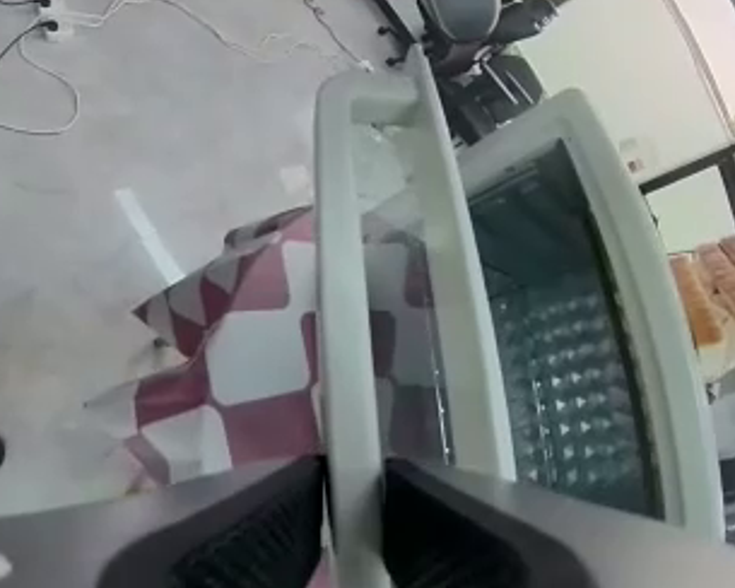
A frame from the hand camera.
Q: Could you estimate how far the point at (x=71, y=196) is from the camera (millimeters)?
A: The camera is 780 mm from the point at (x=71, y=196).
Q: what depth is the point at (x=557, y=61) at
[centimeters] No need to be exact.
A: The point at (x=557, y=61) sits about 242 cm away.
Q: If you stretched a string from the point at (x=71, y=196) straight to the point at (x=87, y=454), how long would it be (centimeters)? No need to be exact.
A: I get 66 cm.
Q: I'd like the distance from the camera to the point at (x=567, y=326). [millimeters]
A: That's 421 mm.
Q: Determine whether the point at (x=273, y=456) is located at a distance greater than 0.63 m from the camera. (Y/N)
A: N
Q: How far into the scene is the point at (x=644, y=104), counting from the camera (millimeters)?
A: Maybe 2251 mm.
